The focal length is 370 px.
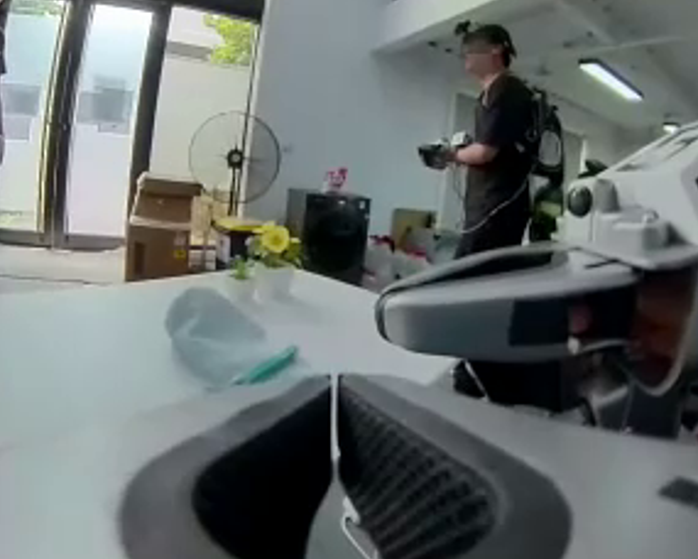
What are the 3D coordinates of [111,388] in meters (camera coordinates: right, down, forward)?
(-0.279, 0.142, 0.398)

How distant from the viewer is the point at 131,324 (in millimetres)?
557

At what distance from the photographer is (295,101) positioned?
3095 mm

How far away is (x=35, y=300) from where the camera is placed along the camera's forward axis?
542 millimetres

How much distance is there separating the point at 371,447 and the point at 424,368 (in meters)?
0.494

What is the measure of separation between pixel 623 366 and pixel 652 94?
5162 mm

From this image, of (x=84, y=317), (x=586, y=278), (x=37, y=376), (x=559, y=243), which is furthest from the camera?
(x=84, y=317)

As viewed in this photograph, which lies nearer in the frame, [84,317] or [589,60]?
[84,317]

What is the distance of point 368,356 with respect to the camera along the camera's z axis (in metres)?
0.589

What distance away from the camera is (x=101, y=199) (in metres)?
2.948

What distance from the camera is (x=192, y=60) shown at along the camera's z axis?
2875 mm

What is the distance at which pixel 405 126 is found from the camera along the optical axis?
363.3cm

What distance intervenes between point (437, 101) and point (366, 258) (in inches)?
79.48

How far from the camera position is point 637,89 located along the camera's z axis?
281.3cm

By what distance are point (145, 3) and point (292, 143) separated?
196.9 cm

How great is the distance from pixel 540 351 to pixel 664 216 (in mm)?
88

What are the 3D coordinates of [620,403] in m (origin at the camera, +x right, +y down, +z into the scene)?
(0.128, 0.064, 0.157)

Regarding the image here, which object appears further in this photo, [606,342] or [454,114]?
[454,114]

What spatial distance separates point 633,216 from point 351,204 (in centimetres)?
286.0

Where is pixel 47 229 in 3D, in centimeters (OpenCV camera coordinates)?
(-275.1, -33.6, 276.6)

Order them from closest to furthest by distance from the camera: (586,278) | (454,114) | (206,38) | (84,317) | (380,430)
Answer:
1. (380,430)
2. (586,278)
3. (84,317)
4. (206,38)
5. (454,114)

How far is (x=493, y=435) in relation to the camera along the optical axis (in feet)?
0.251
